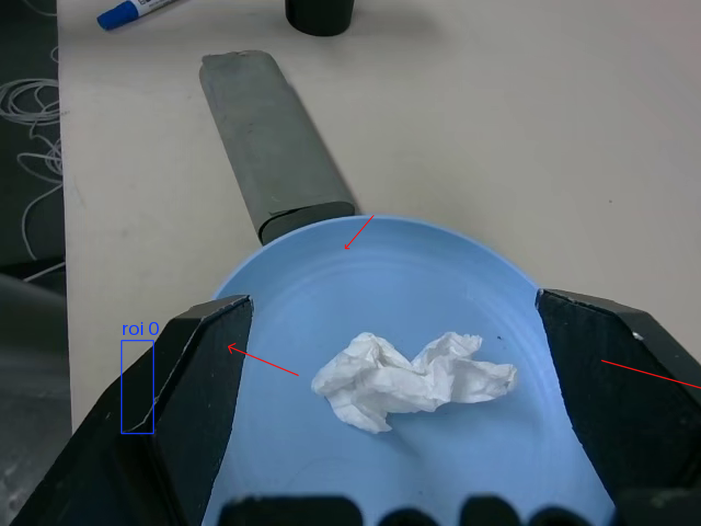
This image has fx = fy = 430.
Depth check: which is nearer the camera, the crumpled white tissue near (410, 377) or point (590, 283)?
The crumpled white tissue near (410, 377).
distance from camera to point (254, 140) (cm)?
It's 26.2 centimeters away.
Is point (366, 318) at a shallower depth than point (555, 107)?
yep
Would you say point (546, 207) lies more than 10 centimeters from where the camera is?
yep
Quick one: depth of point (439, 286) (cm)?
The camera is 23.0 centimeters from point (439, 286).
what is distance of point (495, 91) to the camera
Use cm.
The camera is 35.0 centimeters from point (495, 91).
